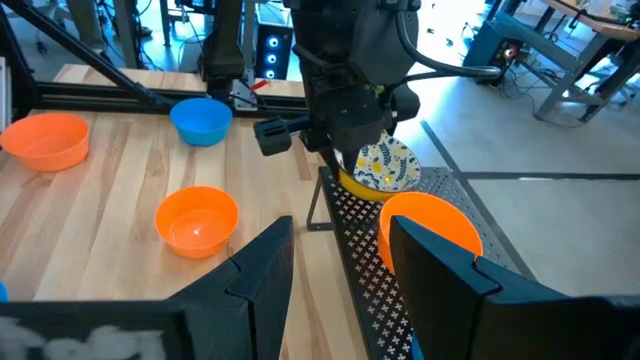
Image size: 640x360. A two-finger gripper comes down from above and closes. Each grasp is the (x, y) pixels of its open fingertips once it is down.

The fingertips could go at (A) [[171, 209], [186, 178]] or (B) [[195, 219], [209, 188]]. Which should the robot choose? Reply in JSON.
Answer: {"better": "B", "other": "finger_hits_object"}

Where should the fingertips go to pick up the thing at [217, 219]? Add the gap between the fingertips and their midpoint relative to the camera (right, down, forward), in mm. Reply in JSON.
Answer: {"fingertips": [[201, 226], [244, 220]], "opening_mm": 66, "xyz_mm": [-150, 70, 514]}

